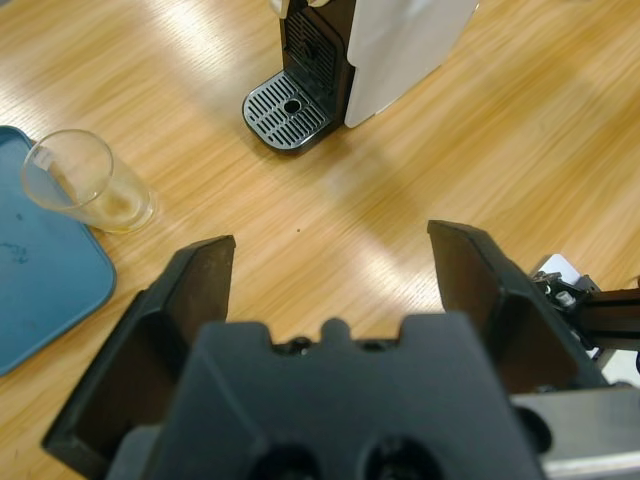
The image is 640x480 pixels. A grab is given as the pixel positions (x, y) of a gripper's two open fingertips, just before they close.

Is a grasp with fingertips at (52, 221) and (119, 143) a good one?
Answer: Yes

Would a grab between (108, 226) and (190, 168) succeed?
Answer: No

